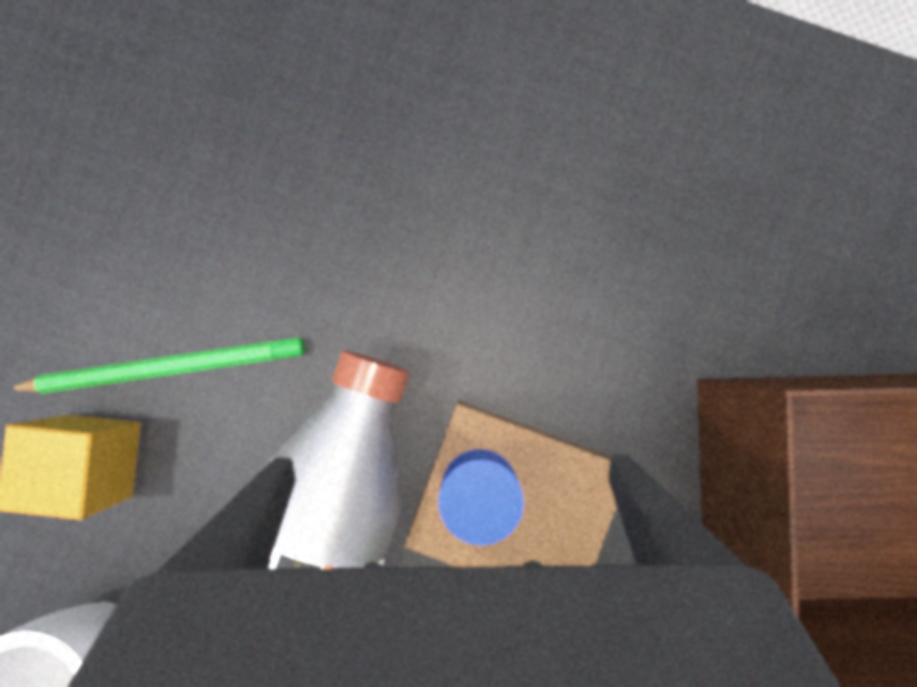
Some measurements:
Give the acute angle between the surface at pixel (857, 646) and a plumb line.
0°
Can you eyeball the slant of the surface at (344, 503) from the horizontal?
32°
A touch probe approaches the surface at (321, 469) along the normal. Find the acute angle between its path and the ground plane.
64°
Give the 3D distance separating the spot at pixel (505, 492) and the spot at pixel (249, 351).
13 cm
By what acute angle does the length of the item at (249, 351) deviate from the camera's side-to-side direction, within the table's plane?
8°
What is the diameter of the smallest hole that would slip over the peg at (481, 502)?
3 cm
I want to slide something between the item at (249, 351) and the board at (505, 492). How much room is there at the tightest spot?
8 cm
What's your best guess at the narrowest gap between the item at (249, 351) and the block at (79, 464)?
1 cm
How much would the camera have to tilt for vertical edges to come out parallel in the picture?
89°
